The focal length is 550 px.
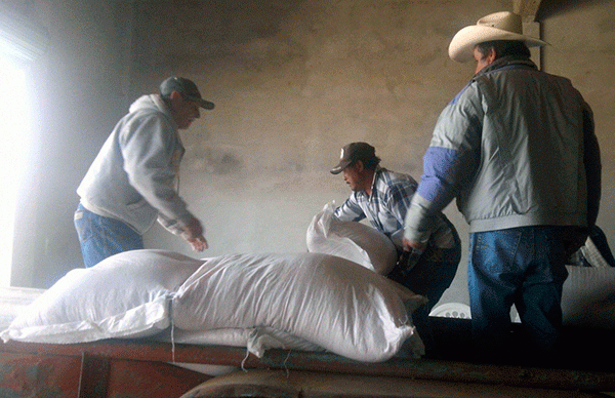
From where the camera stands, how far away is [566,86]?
6.47 feet

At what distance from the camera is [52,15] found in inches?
186

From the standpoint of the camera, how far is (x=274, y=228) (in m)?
5.48

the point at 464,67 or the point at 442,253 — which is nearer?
the point at 442,253

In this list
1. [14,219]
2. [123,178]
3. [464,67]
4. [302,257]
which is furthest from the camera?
[464,67]

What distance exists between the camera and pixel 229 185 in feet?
18.5

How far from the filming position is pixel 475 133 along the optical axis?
1.89m

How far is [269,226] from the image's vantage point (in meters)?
5.50

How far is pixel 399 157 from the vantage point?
5270mm

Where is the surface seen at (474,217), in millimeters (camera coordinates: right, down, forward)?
(576, 66, 1899)

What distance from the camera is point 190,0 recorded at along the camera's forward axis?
5941 millimetres

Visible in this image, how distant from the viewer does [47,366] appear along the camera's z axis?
1.52 meters

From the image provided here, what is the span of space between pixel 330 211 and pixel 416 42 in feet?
11.2

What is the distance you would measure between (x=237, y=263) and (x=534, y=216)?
0.95 meters

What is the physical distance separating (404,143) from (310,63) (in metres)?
1.28

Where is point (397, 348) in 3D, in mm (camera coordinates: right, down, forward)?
(231, 384, 1415)

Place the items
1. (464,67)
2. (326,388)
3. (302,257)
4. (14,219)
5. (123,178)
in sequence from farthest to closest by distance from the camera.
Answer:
(464,67)
(14,219)
(123,178)
(302,257)
(326,388)

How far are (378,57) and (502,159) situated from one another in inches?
151

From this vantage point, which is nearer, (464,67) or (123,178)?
(123,178)

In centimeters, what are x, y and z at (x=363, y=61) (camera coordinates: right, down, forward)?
(56, -138, 550)

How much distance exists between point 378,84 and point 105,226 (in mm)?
3551

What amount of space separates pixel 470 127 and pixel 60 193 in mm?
4081

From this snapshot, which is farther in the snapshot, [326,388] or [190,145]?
[190,145]
